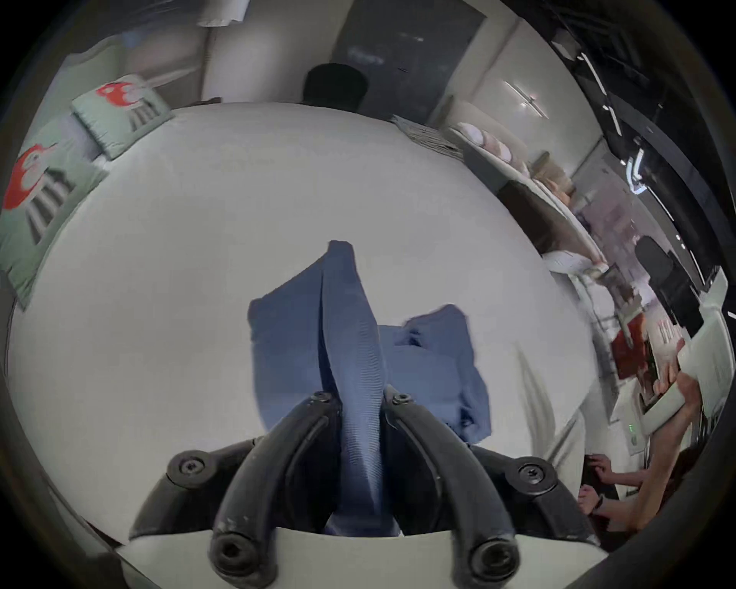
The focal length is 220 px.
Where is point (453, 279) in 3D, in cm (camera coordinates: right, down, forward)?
(14.3, -2.5, 35.0)

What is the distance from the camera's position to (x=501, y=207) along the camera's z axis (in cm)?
71.9

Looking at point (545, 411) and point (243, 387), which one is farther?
point (545, 411)

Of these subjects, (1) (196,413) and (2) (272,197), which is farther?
(2) (272,197)

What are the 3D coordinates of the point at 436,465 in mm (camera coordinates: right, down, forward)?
(21, 52, 51)

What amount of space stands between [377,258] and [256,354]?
0.208 m

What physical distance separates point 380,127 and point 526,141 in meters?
3.564

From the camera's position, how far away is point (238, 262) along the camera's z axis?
23.9 cm

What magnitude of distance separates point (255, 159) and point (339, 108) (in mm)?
1354

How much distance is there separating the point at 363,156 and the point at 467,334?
1.711 ft

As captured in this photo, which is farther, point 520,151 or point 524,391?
point 520,151

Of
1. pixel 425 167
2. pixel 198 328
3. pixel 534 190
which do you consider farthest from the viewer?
pixel 534 190

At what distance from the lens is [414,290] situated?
305 millimetres

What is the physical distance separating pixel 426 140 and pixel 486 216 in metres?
0.539

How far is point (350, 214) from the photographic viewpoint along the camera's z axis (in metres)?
0.356

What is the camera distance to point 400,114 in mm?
2107

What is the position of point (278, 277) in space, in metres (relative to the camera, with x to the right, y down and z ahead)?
(-0.109, -0.020, 0.247)

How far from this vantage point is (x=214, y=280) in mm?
216

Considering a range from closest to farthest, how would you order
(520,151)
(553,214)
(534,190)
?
(553,214) → (534,190) → (520,151)

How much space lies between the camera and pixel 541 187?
282.3cm

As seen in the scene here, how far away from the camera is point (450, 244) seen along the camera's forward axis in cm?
40.8

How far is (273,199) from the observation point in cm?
32.0

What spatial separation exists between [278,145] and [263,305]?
471 mm
